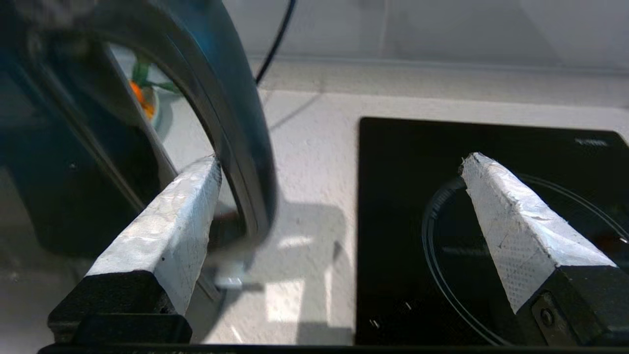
Would you say the surface at x=622, y=29 is behind the surface at x=358, y=211, depth-wise, from the camera's view? Answer yes or no. Yes.
How far away does the surface at x=472, y=303 sit from the point where this was shot? A rough figure will do. About 26 cm.
Say the depth of the surface at x=354, y=88. A rough figure will do. About 44 cm.
From where this photo was taken, how far away is the surface at x=609, y=61? A rough figure will do. About 40 cm.
Looking at this photo, what's the depth of the surface at x=452, y=326? A rough figure will do. About 25 cm.
Distance of the surface at x=354, y=295 from camera < 57 cm? Answer yes or no. Yes.
